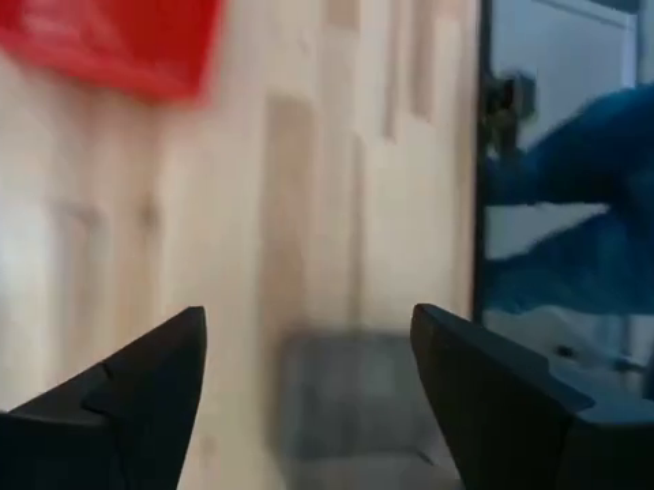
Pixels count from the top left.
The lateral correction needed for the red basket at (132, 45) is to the left.
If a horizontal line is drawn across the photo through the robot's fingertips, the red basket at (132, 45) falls above it.
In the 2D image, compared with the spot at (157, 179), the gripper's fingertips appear lower.
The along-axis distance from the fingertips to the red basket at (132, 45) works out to 30 centimeters.
